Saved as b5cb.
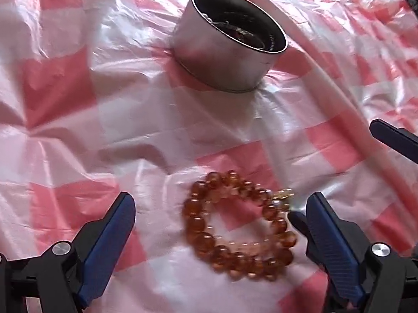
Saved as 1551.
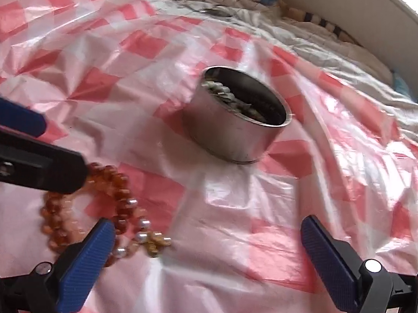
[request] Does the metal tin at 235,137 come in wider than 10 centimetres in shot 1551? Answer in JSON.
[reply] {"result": false}
